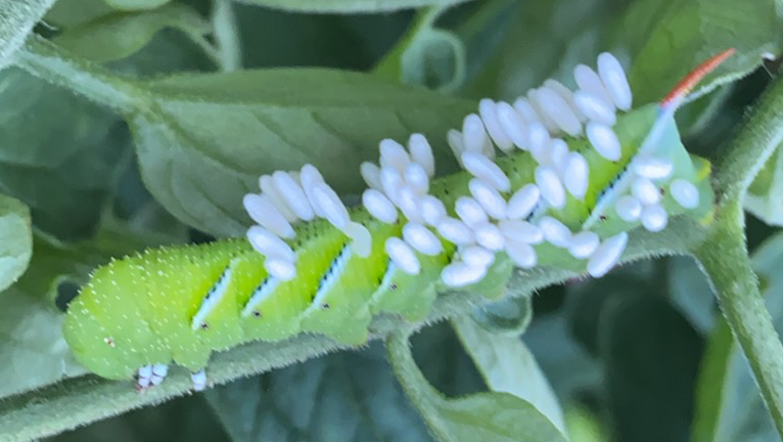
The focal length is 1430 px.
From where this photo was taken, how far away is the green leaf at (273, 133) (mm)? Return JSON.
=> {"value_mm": 132}
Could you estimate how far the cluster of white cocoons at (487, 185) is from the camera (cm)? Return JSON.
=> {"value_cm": 12.4}
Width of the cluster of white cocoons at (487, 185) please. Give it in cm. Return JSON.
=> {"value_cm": 1.4}
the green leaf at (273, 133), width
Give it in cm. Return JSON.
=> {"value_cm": 1.5}
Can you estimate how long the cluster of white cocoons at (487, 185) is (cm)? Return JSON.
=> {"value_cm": 3.7}
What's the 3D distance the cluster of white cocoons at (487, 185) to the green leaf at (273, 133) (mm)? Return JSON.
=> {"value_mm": 21}
